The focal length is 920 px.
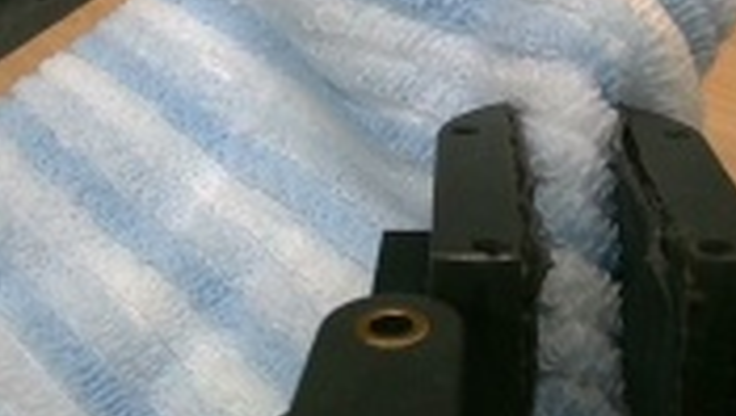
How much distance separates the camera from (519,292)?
0.077 metres

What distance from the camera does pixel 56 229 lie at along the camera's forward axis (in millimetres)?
122

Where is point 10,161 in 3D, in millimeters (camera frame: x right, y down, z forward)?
(-48, -7, 132)

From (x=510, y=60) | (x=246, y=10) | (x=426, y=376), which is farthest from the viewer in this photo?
(x=246, y=10)

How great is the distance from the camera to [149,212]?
0.124 meters

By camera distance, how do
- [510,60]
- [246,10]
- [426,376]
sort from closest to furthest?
[426,376] < [510,60] < [246,10]

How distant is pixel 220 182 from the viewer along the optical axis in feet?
0.416

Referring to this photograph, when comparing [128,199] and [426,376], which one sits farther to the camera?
[128,199]

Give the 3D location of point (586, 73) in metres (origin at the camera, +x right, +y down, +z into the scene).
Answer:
(0.028, -0.017, 0.115)

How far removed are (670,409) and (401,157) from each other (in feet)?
0.186

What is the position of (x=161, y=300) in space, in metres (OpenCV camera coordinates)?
(-0.024, 0.011, 0.114)

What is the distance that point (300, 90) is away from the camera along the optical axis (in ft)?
0.454

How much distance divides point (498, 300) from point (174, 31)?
0.096 metres

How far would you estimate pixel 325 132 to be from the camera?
0.431ft

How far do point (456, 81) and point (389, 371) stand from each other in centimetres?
6.5

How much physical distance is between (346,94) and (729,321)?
74mm

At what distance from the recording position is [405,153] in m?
0.123

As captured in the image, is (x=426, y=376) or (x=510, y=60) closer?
(x=426, y=376)

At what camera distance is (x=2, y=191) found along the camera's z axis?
12.7cm

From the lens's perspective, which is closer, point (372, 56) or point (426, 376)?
point (426, 376)

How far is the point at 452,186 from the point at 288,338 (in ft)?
0.100

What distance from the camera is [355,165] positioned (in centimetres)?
12.6

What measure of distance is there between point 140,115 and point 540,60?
0.196 ft
